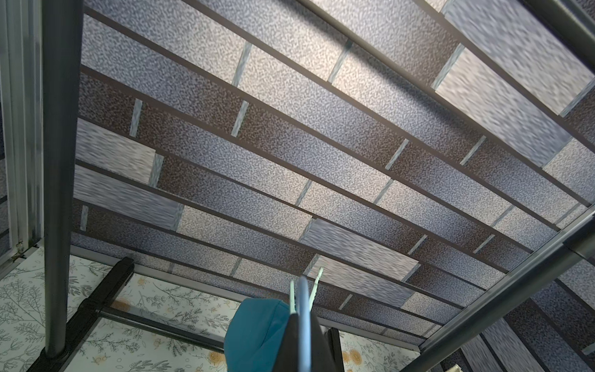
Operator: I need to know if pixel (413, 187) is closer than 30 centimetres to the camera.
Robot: no
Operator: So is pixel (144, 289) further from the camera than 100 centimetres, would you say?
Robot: no
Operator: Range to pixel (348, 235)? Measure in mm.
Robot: 613 millimetres
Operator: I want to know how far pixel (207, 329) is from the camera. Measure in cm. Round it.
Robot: 54 centimetres
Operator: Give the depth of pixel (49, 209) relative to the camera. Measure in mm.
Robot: 242 millimetres
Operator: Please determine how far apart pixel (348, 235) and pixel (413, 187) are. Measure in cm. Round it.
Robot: 19 centimetres
